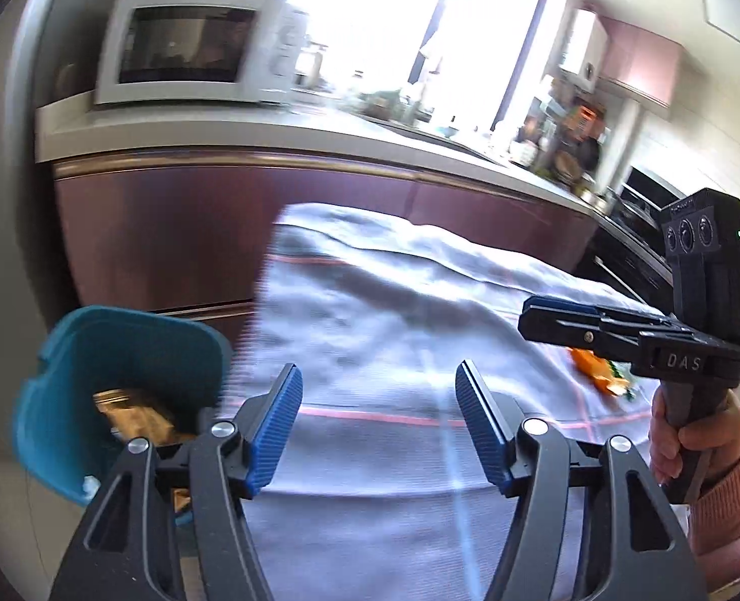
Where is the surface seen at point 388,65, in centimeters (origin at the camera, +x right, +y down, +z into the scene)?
(7.0, -96.9, 100.7)

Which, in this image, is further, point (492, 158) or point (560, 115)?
point (560, 115)

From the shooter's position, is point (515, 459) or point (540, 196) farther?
point (540, 196)

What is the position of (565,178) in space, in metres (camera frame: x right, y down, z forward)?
(1.313, -0.813, 1.666)

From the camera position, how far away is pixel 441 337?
0.250m

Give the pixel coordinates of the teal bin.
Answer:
[113,360]

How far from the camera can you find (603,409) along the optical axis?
0.751 feet

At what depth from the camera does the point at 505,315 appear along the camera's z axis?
309mm

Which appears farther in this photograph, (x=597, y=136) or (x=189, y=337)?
(x=597, y=136)

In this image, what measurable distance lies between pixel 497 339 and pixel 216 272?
47.4 cm

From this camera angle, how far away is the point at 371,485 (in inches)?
5.36

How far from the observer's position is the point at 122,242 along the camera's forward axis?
0.374 m

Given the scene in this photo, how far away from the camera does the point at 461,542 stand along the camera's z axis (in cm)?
11.9

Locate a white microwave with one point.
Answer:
[183,46]

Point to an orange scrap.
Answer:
(594, 365)

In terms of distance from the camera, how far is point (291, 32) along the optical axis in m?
0.440

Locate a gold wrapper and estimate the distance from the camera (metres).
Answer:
(133, 410), 0.232 metres

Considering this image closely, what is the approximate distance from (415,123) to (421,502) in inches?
47.93

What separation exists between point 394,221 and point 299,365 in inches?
9.60

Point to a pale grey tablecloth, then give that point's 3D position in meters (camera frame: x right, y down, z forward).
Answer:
[401,326], at (0.024, 0.020, 0.244)

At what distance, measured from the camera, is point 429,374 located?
21.1 cm

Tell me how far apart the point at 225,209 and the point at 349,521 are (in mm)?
470
